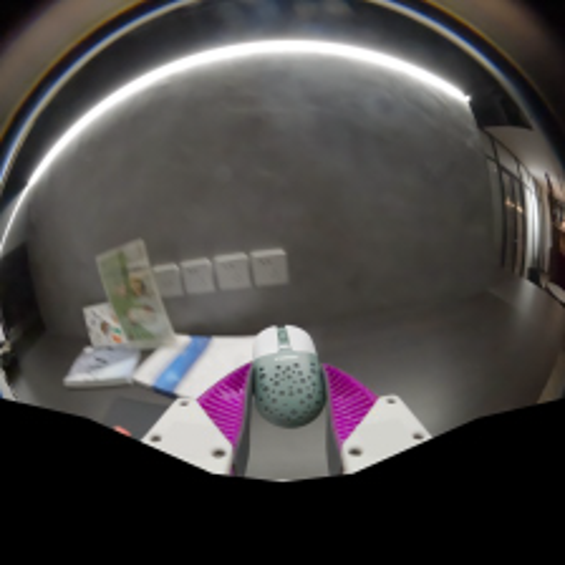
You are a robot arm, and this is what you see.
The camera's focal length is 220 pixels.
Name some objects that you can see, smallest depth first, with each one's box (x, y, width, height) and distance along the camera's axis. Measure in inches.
1. white printed box: [83, 303, 43, 45]; 22.7 in
2. white wall socket: [154, 265, 30, 33]; 23.0 in
3. white wall socket: [182, 257, 32, 38]; 23.1 in
4. white wall socket: [214, 252, 38, 38]; 23.2 in
5. white wall socket: [250, 250, 40, 38]; 23.4 in

